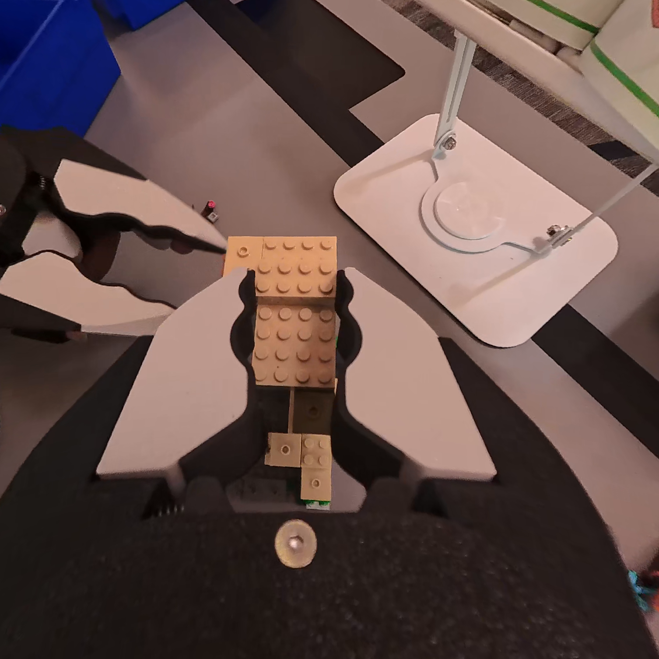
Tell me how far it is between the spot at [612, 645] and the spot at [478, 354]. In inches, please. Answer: About 10.7 inches.
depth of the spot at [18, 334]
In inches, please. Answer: The spot at [18, 334] sits about 10.9 inches away.
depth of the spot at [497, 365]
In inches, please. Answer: Maybe 12.1 inches.
